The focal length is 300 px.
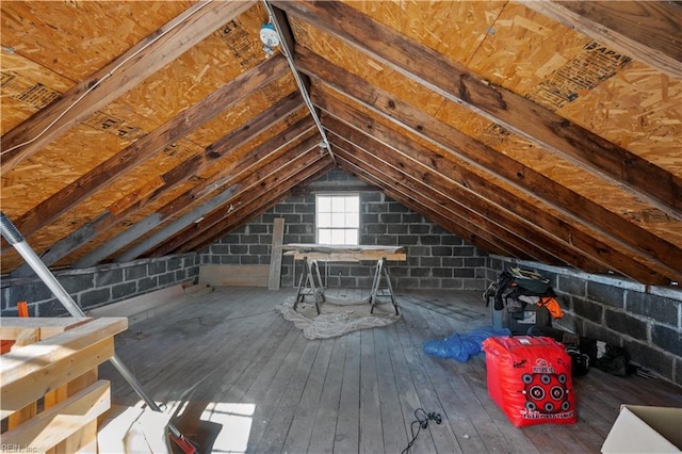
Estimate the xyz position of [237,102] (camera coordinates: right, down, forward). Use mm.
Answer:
(-838, -1001, 2387)

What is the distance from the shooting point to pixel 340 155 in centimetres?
538

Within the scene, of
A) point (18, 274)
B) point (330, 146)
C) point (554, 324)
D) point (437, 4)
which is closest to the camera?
point (437, 4)

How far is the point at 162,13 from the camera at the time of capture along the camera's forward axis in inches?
58.1

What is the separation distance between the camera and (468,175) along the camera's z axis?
273 cm

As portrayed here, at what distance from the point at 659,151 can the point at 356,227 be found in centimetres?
544

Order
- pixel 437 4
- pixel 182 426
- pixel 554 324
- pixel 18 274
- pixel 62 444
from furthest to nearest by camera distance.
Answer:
1. pixel 554 324
2. pixel 18 274
3. pixel 182 426
4. pixel 437 4
5. pixel 62 444

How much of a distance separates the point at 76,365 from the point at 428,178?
10.6 feet

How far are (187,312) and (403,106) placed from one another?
14.7 ft

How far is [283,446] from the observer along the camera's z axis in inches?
71.1

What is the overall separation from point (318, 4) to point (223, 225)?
493cm

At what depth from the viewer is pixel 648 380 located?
8.55 feet

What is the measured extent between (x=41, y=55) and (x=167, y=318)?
3.96 meters

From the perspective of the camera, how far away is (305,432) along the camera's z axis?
1.93m

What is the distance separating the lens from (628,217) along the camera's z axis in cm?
195

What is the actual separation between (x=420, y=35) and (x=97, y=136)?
7.22 feet

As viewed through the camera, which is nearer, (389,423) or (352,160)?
(389,423)

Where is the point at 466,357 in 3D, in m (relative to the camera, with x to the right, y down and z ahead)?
(1.28, 1.33, 3.03)

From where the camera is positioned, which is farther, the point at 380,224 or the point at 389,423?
the point at 380,224

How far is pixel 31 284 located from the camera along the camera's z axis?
3.31 meters

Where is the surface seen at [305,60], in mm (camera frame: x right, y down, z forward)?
(-273, -1275, 2264)

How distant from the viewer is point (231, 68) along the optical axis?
7.06 ft
